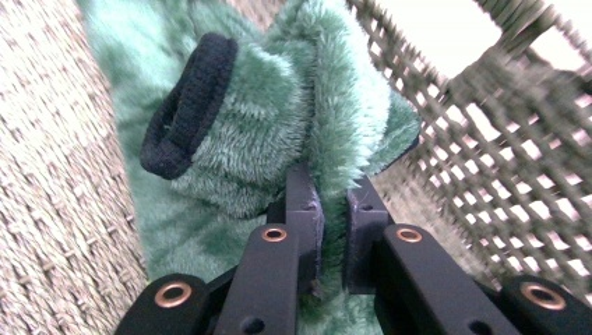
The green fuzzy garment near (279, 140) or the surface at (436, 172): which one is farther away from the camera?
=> The surface at (436, 172).
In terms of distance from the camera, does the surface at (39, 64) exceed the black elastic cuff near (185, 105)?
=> Yep.
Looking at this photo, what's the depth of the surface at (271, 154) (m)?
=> 0.120 m.
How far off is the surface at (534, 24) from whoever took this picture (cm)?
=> 9.2 cm.
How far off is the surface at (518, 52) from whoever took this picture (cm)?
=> 10.0 cm.
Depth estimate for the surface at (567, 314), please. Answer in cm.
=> 5.1 cm.
